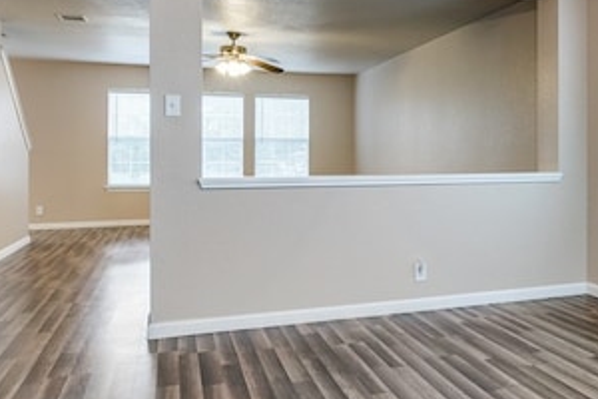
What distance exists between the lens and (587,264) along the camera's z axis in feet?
14.1

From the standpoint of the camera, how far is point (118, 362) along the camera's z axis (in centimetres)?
345

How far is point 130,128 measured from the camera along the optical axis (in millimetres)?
9751

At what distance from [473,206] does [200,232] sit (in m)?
1.89

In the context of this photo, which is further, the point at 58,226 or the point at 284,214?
the point at 58,226

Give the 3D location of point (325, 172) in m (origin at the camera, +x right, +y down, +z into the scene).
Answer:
(0.52, -0.49, 10.34)

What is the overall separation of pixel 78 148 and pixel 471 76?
20.3 ft

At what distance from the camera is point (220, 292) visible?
3864 mm

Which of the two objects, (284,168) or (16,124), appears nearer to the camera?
(16,124)

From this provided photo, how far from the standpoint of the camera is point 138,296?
5.02m

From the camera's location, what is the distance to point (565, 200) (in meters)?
4.21

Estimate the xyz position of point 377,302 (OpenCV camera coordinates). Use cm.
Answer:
(56, 70, 406)

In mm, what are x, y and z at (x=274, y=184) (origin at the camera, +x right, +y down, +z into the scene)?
(-133, -108, 3849)

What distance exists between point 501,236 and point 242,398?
2.29 meters

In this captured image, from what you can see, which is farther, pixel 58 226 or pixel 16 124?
pixel 58 226

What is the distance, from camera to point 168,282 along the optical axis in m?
3.79

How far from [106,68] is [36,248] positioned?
3.18m

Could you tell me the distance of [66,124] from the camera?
9.54 metres

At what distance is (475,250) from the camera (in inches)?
164

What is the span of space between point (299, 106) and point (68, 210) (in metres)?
3.85

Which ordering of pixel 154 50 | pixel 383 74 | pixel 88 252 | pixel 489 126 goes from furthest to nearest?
pixel 383 74 > pixel 88 252 > pixel 489 126 > pixel 154 50

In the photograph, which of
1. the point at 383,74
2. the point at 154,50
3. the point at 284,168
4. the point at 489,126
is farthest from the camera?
the point at 284,168

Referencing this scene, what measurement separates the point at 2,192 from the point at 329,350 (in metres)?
4.88
